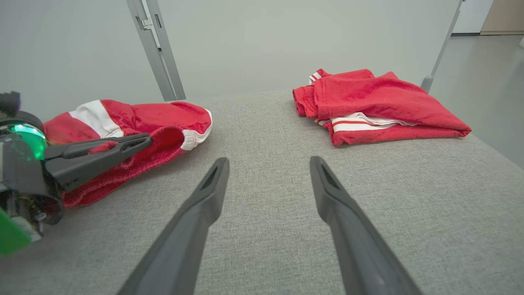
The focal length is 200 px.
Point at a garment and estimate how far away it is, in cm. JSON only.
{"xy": [371, 109], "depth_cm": 26.0}
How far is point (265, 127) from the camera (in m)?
0.293
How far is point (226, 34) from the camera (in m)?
0.616
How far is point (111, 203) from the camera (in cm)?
20.0
